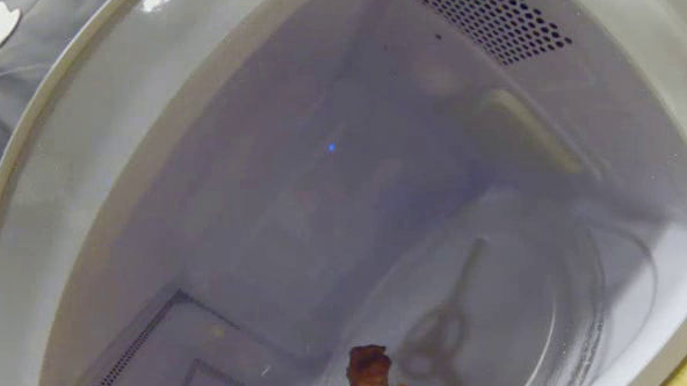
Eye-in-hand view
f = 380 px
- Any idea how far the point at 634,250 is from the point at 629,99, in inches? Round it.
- Somewhere around 4in.
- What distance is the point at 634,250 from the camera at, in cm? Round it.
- Depth: 15cm.
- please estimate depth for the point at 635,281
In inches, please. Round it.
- Maybe 5in.
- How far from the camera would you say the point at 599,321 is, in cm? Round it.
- Around 14cm.
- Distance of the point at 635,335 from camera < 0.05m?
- No.
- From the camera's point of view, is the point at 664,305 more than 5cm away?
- Yes.
